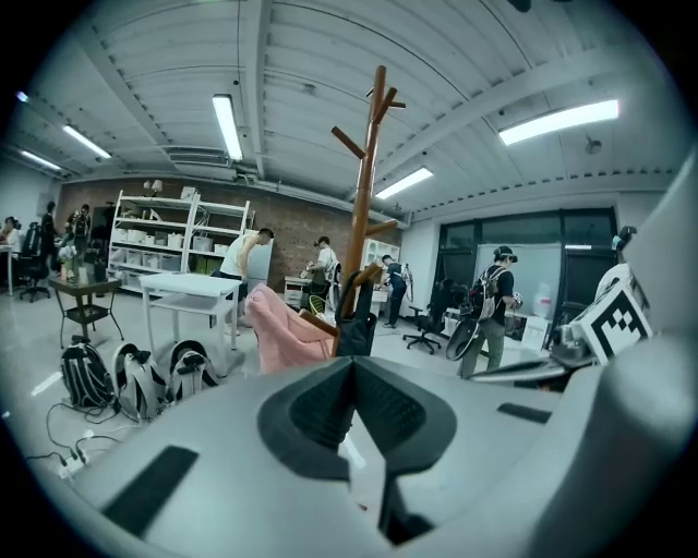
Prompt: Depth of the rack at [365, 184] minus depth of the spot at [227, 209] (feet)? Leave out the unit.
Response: -6.6

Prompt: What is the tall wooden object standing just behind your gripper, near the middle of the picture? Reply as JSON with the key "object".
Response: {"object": "coat rack"}

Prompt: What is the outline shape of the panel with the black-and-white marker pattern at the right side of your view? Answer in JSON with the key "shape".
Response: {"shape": "square"}

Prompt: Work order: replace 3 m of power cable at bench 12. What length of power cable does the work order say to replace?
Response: The work order says to replace 3 m of power cable.

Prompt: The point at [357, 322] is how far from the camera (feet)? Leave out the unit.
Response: 0.9

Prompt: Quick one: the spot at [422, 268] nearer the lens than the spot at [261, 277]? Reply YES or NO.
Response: NO.

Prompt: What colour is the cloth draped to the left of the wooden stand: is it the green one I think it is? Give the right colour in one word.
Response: Pink

